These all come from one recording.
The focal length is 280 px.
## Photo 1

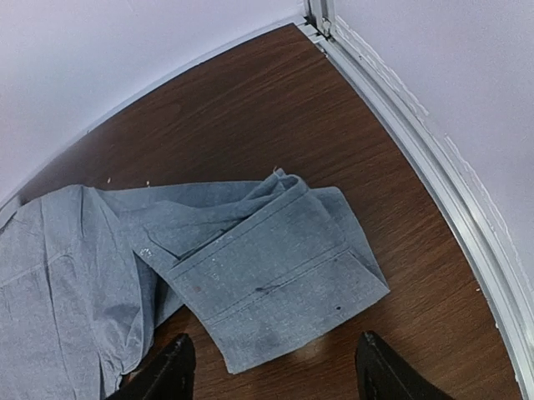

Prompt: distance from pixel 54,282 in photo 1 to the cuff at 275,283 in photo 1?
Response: 256 mm

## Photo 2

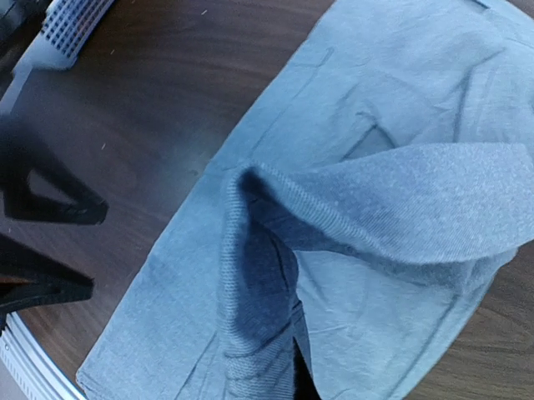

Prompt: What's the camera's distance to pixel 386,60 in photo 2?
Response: 220 mm

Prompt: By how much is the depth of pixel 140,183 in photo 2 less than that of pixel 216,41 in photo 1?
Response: 68 mm

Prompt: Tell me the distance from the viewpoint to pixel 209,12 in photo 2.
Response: 286 mm

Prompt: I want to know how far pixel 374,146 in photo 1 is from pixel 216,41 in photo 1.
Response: 246 mm

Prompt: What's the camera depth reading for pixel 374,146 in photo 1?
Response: 221 mm

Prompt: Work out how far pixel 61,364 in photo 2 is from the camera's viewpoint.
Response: 244 mm

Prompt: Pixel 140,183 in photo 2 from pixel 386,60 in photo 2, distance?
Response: 258 mm

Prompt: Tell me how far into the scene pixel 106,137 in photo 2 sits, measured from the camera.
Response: 281 mm

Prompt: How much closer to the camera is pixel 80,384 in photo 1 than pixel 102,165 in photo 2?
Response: 82 mm

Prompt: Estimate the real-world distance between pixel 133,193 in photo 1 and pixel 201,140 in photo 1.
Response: 87 mm

